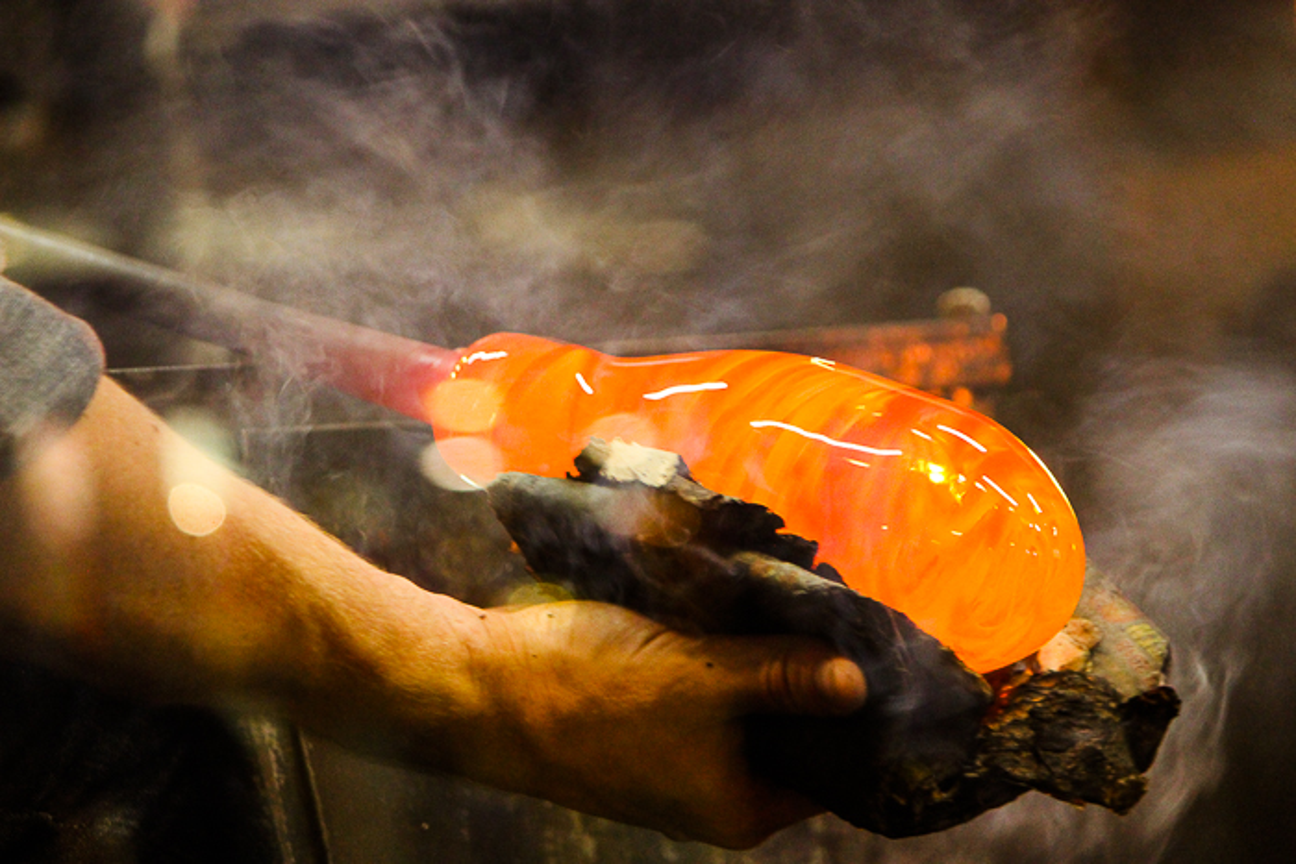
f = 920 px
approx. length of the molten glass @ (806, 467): 24.0 centimeters.
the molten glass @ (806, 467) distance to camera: 34.1 centimeters.
